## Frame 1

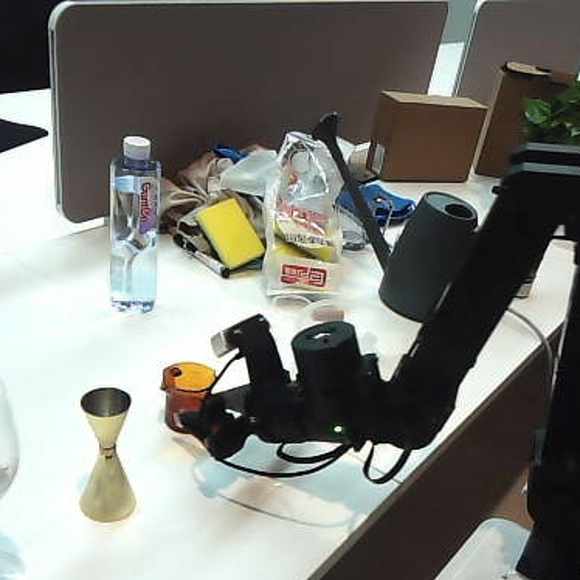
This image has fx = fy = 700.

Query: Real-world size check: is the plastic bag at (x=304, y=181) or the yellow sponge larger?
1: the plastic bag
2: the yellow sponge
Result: 1
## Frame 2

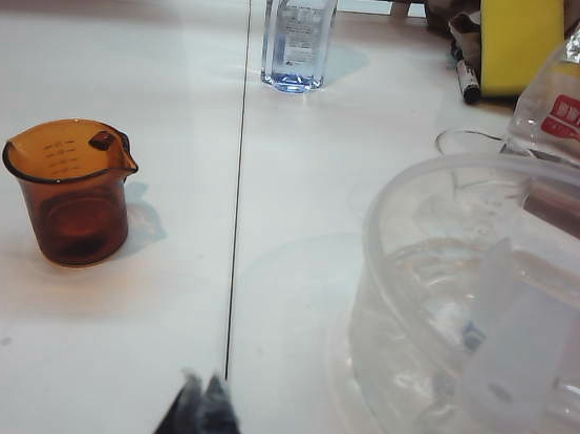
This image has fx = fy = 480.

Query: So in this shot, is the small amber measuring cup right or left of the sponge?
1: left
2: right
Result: 1
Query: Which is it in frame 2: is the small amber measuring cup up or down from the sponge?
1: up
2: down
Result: 2
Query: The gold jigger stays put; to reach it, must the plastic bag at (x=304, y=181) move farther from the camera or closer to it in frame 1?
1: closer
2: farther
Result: 1
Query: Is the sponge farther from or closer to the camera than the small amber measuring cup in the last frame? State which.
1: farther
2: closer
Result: 1
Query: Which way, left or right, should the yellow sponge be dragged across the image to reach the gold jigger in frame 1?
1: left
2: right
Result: 1
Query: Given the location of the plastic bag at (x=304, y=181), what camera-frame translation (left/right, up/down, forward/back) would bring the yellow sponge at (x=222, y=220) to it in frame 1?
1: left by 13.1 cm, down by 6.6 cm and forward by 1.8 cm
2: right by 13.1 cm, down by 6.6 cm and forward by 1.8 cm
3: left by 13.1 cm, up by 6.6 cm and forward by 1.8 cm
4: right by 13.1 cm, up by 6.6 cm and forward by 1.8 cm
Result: 4
